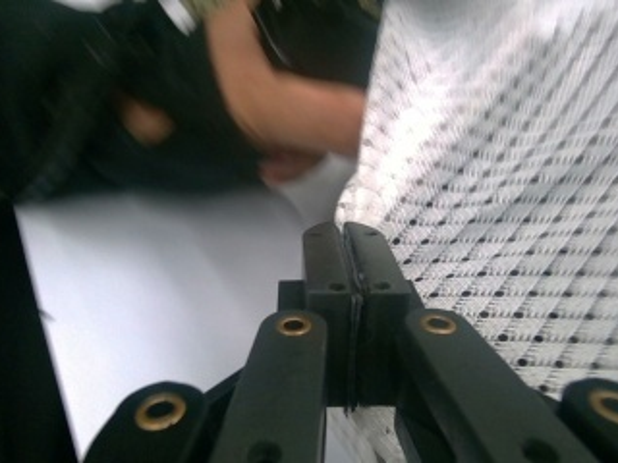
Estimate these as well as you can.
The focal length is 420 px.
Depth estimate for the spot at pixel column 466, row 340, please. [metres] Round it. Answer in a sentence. The z-distance from the camera to the spot at pixel column 466, row 340 is 0.07 metres.
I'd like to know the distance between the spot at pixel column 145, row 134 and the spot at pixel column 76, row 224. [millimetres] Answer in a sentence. The direct distance between the spot at pixel column 145, row 134 and the spot at pixel column 76, row 224 works out to 77 millimetres.
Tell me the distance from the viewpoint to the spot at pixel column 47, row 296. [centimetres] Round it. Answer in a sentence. Along the camera's viewing axis, the spot at pixel column 47, row 296 is 19 centimetres out.
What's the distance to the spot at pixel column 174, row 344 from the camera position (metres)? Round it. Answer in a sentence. The camera sees the spot at pixel column 174, row 344 at a depth of 0.19 metres.
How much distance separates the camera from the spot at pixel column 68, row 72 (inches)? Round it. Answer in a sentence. Looking through the camera, the spot at pixel column 68, row 72 is about 7 inches away.
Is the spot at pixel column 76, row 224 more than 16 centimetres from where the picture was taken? yes
